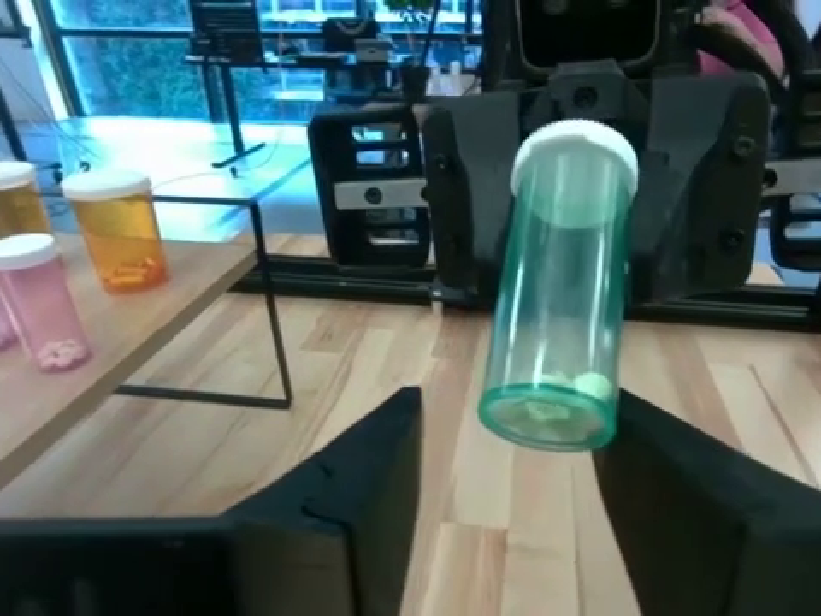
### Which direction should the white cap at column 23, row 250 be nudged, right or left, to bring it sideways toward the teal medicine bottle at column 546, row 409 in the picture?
Right.

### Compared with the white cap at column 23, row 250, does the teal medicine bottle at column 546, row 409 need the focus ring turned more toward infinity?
No.

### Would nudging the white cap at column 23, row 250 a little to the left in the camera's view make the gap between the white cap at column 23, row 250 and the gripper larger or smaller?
Larger.

